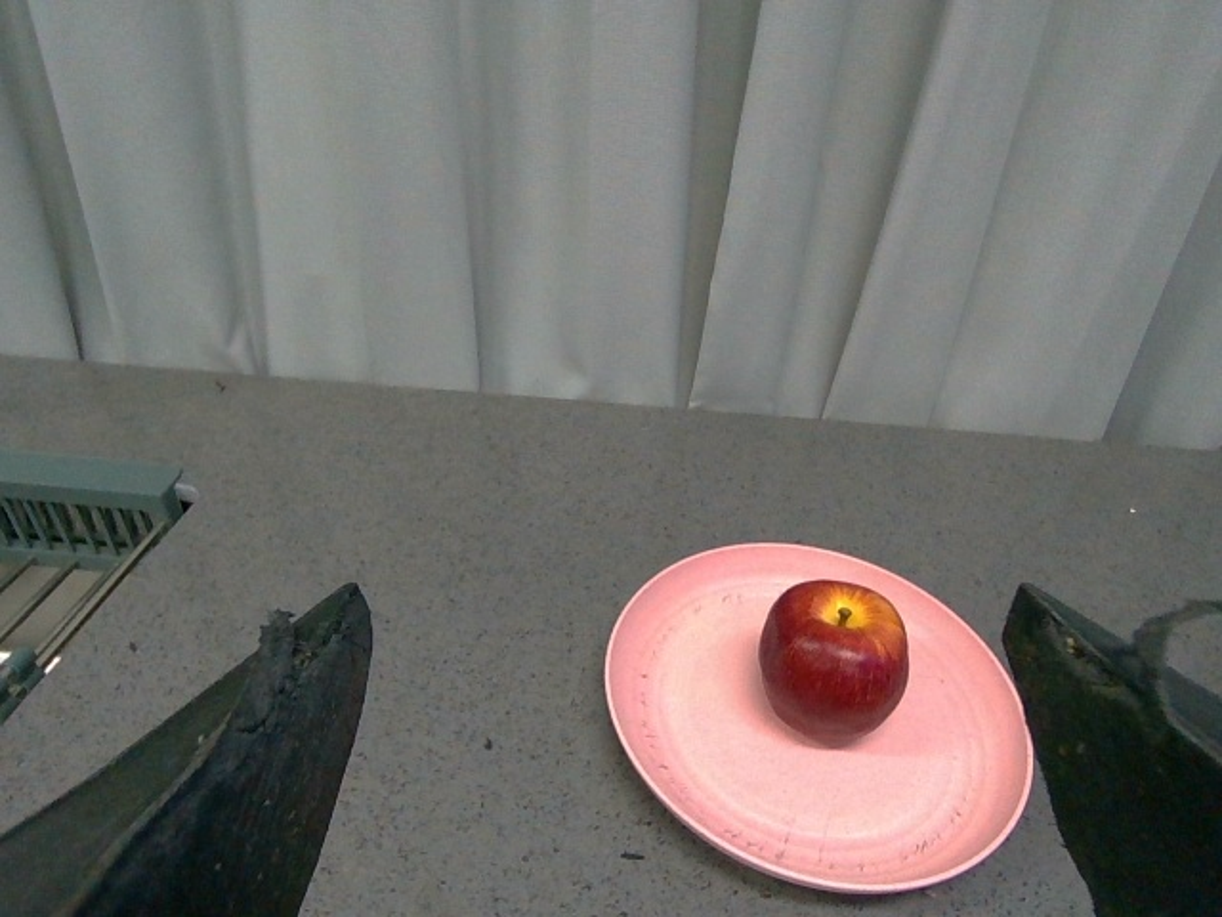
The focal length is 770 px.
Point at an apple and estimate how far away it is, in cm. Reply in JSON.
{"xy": [833, 639], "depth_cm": 38.2}
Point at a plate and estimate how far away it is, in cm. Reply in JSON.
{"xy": [898, 810], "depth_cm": 38.2}
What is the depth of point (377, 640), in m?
0.471
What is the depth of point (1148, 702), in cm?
7.6
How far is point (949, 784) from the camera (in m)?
0.393
